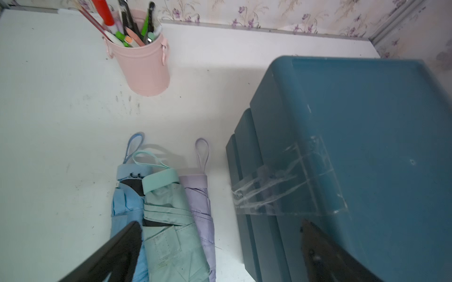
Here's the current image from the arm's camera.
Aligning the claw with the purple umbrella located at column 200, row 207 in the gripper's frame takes 37 mm to the left and 126 mm down.
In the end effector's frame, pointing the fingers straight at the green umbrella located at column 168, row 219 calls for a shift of 76 mm to the left and 106 mm down.
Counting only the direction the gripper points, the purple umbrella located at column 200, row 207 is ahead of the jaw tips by 125 mm.
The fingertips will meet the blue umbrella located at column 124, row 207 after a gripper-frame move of 145 mm to the left, 102 mm down and 104 mm forward.
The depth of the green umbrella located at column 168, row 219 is 222 mm.
